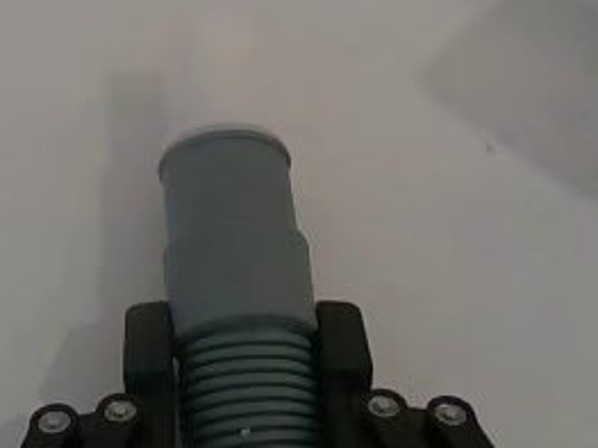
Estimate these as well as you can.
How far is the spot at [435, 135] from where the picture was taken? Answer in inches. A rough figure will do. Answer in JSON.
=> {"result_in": 8}
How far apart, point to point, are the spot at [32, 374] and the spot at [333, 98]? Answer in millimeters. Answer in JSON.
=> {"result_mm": 87}
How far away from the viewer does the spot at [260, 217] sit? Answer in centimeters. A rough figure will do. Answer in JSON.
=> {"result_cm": 16}
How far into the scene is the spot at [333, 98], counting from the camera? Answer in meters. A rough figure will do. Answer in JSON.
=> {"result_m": 0.20}
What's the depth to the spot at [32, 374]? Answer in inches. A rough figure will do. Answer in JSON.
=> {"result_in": 7}
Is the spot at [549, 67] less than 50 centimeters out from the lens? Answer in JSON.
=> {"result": true}
